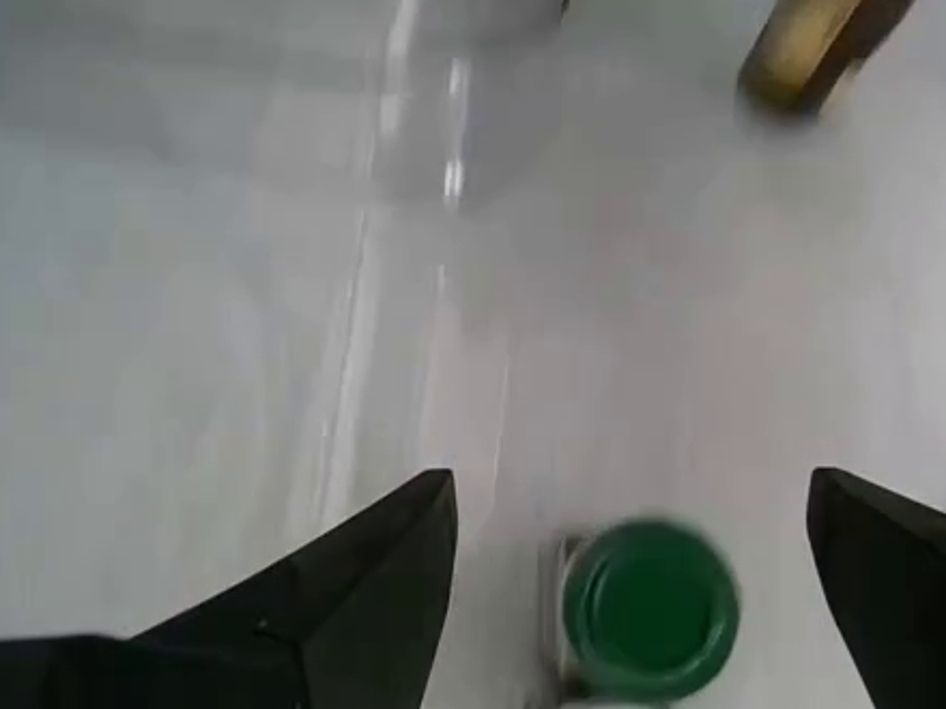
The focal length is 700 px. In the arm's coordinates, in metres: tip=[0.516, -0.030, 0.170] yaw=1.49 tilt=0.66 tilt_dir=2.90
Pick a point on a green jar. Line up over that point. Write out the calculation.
Green jar: at (650, 604)
Spot straight below the gripper: (545, 549)
Gap right in the image ≈ 0.016 m
Gap up in the image ≈ -0.018 m
Image right, in the arm's axes = (cos(yaw), sin(yaw)) = (cos(1.49), sin(1.49)) = (0.081, 0.997)
Image up, in the arm's axes = (-sin(yaw), cos(yaw)) = (-0.997, 0.081)
Move = gap right · image right + gap up · image up = 0.016 · (0.081, 0.997) + (-0.018) · (-0.997, 0.081) = (0.019, 0.014) m
Goal = tip + move = (0.516, -0.030) + (0.019, 0.014) = (0.535, -0.016) m
Distance to move = √(0.019² + 0.014²) = 0.024 m
Lined up before the move (within 0.02 m)? 0.024 ≥ 0.02, so no
